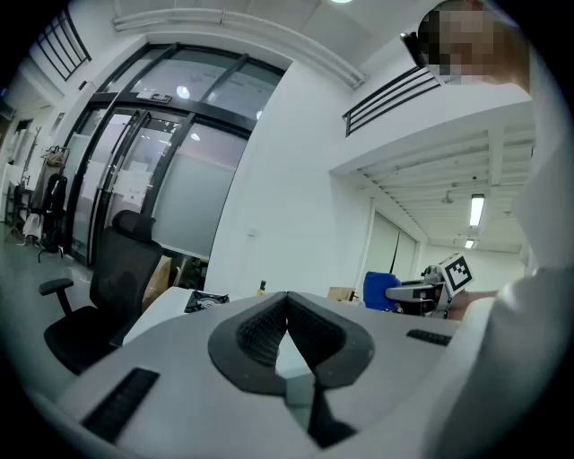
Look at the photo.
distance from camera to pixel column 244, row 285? 1.42 metres.
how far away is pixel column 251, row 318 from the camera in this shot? 0.07 metres.
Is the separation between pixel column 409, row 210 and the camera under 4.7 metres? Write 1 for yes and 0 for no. 1
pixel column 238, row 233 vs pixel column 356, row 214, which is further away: Pixel column 356, row 214.
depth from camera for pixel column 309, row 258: 1.74 metres.
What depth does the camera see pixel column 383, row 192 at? 2.27 metres.
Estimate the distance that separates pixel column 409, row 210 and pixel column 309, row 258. 2.87 metres.
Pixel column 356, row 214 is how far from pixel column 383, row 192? 0.89 metres.
